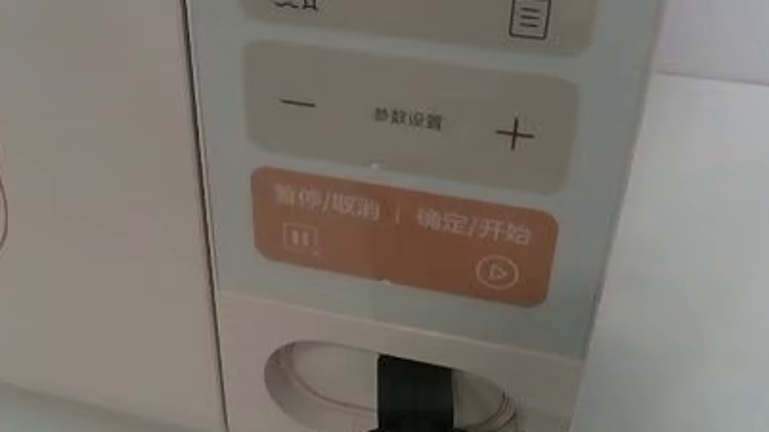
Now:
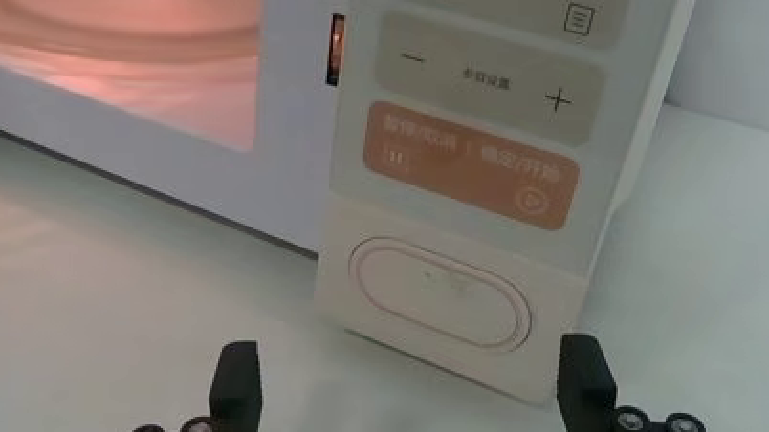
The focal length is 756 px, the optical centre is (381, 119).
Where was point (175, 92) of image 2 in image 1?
hidden
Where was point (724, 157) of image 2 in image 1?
[677, 119]
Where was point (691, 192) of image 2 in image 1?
[653, 167]
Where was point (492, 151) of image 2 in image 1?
[432, 215]
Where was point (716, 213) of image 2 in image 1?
[685, 188]
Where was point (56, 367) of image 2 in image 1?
out of view
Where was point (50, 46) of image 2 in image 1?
out of view
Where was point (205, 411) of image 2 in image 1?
out of view
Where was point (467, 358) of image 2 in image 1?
out of view
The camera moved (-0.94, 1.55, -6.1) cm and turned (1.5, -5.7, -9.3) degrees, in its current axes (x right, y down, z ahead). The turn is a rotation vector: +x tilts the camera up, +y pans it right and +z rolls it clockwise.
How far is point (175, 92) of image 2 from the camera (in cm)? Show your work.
In image 1: hidden, so can't triangulate
Depth by eye ≈ 31.0 cm
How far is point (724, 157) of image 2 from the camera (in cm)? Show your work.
In image 1: (677, 119)
Lens distortion: small
Corrected for the turn = (677, 119) rotated by (-1.5, 5.7, 9.3) degrees = (762, 196)
Parallax in y = 196 − 157 = 39 px
Pixels from centre = 196 − 119 = 77 px
Depth = (focal length × move down − pixels from centre × move ahead) / parallax = (756 × 1.55 − 77 × (-6.1)) / 39 = (1171.8 − (-469.7)) / 39 = 1641.5 / 39 = 42.1 cm
